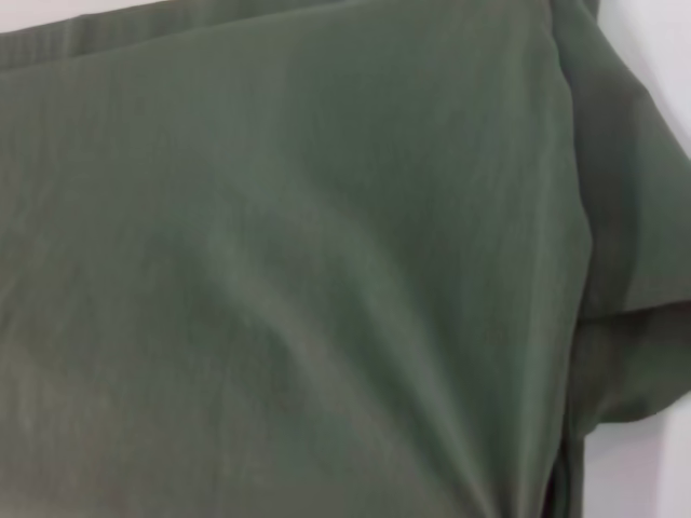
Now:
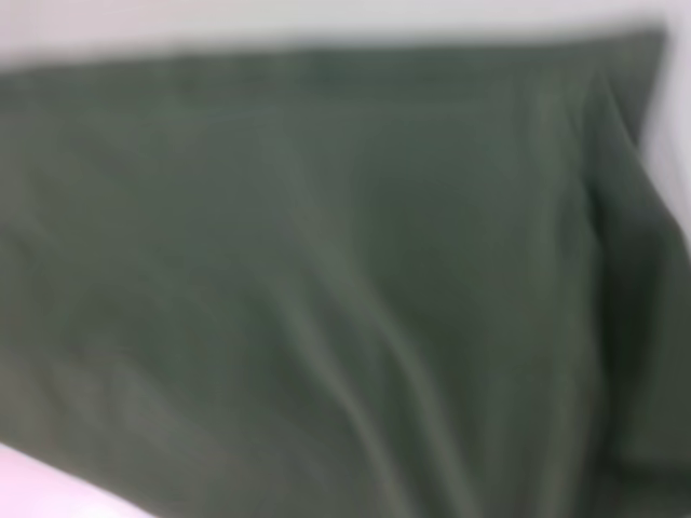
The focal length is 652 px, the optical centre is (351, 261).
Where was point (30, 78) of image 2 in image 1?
out of view
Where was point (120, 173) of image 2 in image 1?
out of view
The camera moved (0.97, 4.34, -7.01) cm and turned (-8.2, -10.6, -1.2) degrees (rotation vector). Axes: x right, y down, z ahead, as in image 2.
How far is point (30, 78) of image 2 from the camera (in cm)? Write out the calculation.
Match in image 1: out of view, so can't triangulate
Depth: about 47.5 cm
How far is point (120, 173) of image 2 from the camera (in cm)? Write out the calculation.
Match in image 1: out of view, so can't triangulate
Depth: about 41.0 cm
